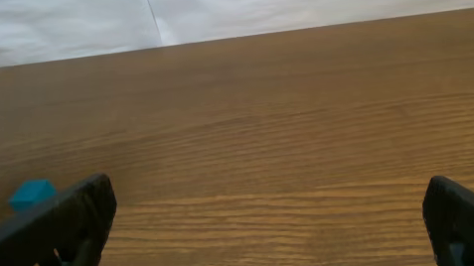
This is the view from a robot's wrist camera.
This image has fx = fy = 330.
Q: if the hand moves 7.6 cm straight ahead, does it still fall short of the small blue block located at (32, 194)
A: Yep.
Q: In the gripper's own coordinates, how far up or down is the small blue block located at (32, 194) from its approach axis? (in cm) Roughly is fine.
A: down 17
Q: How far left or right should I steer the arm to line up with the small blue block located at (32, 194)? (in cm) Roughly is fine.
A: left 23
